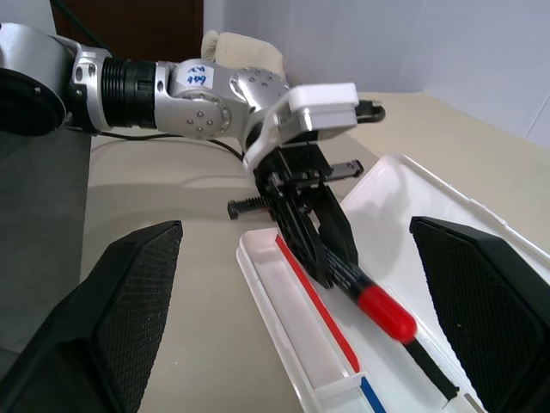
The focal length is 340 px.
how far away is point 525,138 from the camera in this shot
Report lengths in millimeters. approximately 675 millimeters
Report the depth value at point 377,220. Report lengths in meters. approximately 0.285 meters
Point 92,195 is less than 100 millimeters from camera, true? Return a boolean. false
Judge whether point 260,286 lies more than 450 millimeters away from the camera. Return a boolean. false
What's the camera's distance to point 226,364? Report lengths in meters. approximately 0.212 meters
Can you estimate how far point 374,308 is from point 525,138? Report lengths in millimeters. approximately 680 millimeters
